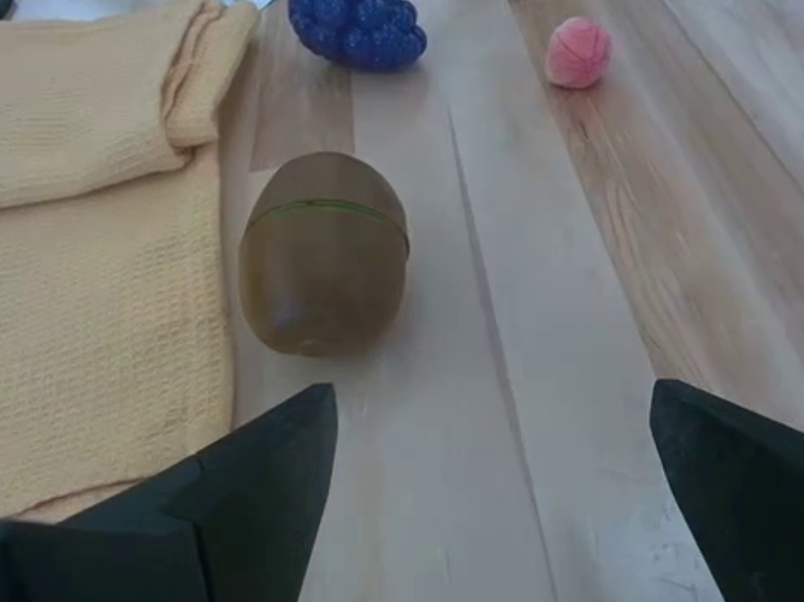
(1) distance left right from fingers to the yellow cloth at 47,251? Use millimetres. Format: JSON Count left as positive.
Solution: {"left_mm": 163}
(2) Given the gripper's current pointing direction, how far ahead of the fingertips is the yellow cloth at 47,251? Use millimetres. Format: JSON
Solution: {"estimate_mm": 112}
